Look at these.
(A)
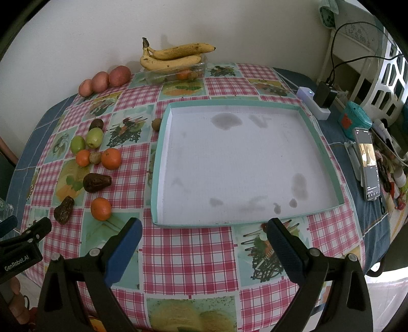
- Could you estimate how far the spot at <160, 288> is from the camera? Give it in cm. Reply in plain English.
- The distance from the camera to the spot at <160, 288> is 16.1 centimetres.
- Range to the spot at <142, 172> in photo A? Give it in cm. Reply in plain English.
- The camera is separated from the spot at <142, 172> in photo A by 25.1 centimetres.
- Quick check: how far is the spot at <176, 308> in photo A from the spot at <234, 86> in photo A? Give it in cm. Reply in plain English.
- Taking depth into account, the spot at <176, 308> in photo A and the spot at <234, 86> in photo A are 47.0 centimetres apart.
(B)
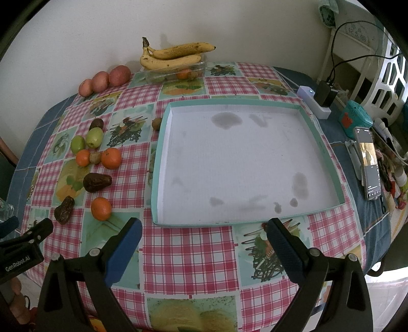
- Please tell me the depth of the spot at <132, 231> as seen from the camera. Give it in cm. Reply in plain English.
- The camera is separated from the spot at <132, 231> by 8.7 centimetres.
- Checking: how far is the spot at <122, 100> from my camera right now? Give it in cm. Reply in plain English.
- From the viewpoint of this photo, the spot at <122, 100> is 35.6 centimetres away.
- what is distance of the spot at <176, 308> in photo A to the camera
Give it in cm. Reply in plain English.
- The camera sees the spot at <176, 308> in photo A at a depth of 14.7 centimetres.
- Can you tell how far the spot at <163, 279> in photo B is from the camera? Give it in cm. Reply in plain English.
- From the lens, the spot at <163, 279> in photo B is about 16.7 centimetres away.
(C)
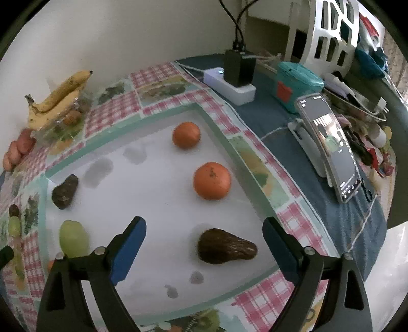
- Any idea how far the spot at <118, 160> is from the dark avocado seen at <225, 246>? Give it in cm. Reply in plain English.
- A string stretched from the spot at <118, 160> to the dark avocado seen at <225, 246> would measure 18.4 centimetres.
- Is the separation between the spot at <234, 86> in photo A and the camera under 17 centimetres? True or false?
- False
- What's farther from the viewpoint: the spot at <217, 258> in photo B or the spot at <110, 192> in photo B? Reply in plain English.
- Between the spot at <217, 258> in photo B and the spot at <110, 192> in photo B, the more distant from the lens is the spot at <110, 192> in photo B.
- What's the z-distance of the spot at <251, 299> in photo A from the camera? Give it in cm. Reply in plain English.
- The spot at <251, 299> in photo A is at a depth of 14.9 centimetres.
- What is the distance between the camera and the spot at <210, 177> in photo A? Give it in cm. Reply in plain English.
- The spot at <210, 177> in photo A sits 23.7 centimetres from the camera.
